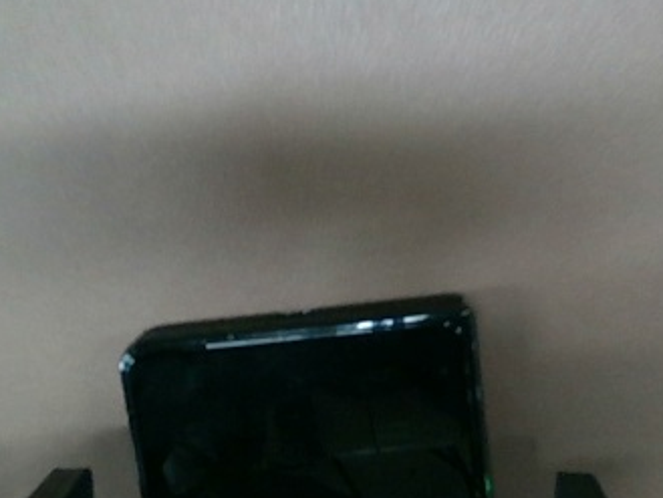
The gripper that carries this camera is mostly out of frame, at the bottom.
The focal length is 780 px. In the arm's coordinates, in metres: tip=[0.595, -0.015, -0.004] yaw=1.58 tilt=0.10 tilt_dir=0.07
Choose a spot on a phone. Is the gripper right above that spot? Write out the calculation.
Phone: at (313, 458)
Where the gripper would land: (326, 489)
Offset right in the picture ≈ -0.001 m
Offset up in the picture ≈ 0.013 m
Picture right, in the arm's axes = (cos(yaw), sin(yaw)) = (cos(1.58), sin(1.58)) = (-0.009, 1.000)
Picture up, in the arm's axes = (-sin(yaw), cos(yaw)) = (-1.000, -0.009)
Move = offset right × picture right + offset up × picture up = -0.001 × (-0.009, 1.000) + 0.013 × (-1.000, -0.009) = (-0.013, -0.001) m
Goal = tip + move = (0.595, -0.015) + (-0.013, -0.001) = (0.582, -0.016) m
Distance to move = √((-0.013)² + (-0.001)²) = 0.013 m
Lined up (within 0.02 m)? 0.013 < 0.02, so yes
